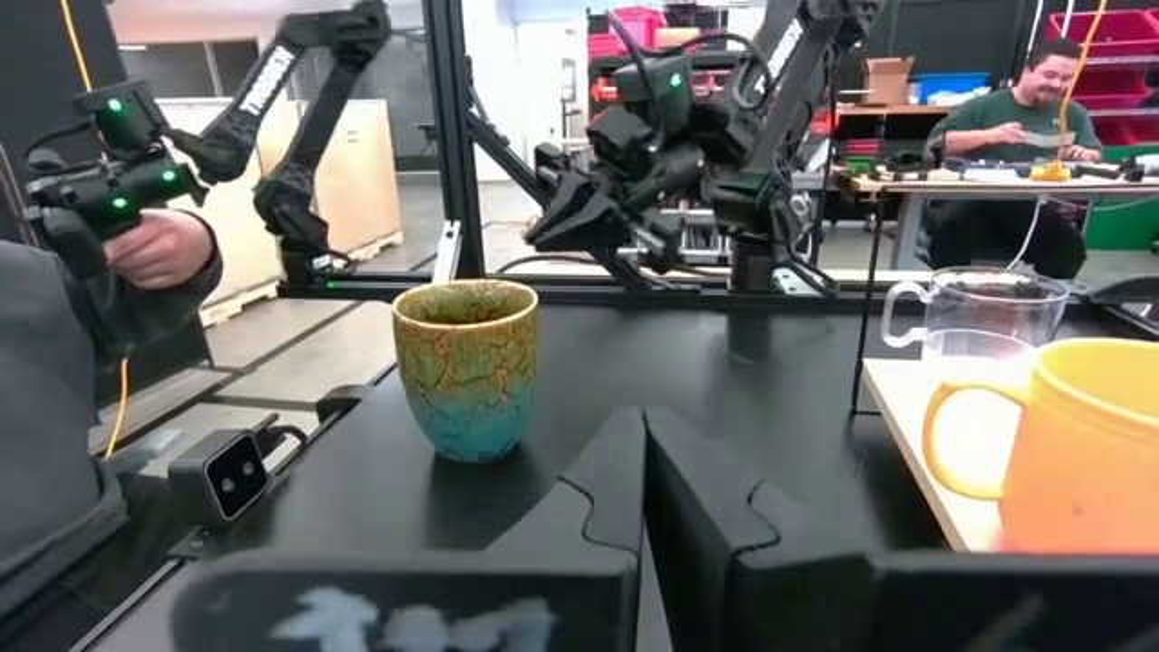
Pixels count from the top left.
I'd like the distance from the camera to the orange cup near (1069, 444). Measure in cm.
It's about 22.1 cm away.
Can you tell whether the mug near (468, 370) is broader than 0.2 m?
nope
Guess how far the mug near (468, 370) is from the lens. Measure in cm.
Depth: 37.0 cm.
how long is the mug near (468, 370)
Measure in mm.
135 mm or so.
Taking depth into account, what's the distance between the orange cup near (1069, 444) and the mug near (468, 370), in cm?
Roughly 29.8 cm.
